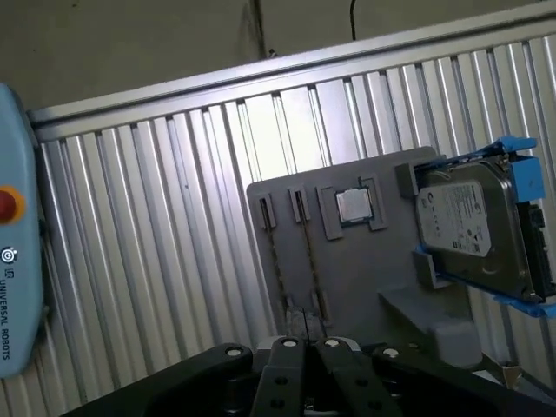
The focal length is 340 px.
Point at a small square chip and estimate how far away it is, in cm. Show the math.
Position in the image: (353, 204)
Opposite edges: (351, 188), (357, 222)
Size in the image = √((357 − 351)² + (222 − 188)²) = 35 px
Real size ≈ 3.5 cm
Distance = focal length × real size ÷ size in the image = 340 × 3.5 ÷ 35 = 34.0 cm
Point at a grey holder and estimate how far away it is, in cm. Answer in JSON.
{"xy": [366, 278], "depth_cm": 36.7}
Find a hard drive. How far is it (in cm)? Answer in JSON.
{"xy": [468, 221], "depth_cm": 27.0}
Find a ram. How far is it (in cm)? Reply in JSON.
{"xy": [275, 255], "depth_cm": 36.5}
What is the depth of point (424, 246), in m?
0.359
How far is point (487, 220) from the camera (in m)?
0.246
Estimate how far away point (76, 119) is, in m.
0.375
